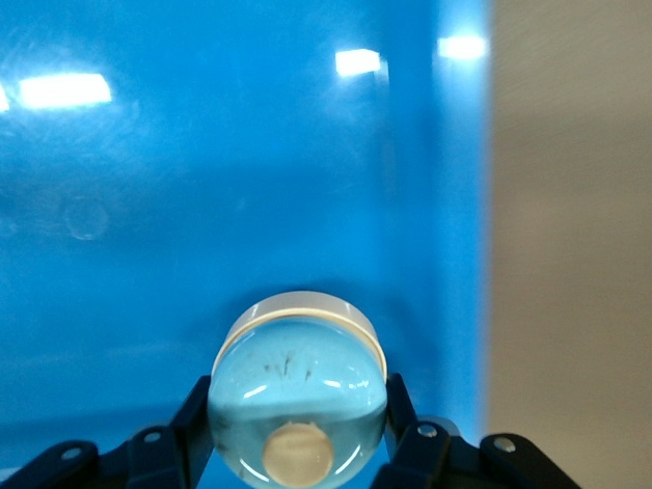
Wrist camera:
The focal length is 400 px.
how far away is pixel [490, 474] from the camera in this shot
No need to be exact.

The camera is 10 centimeters from pixel [490, 474].

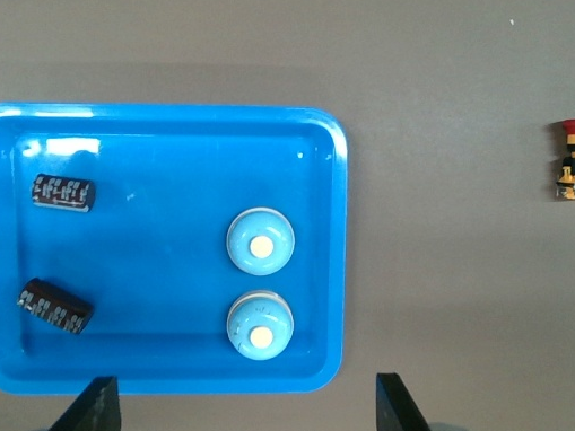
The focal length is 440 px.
how far away is pixel [517, 255] from the camera in this shot
No need to be exact.

The camera is 45 centimeters from pixel [517, 255].

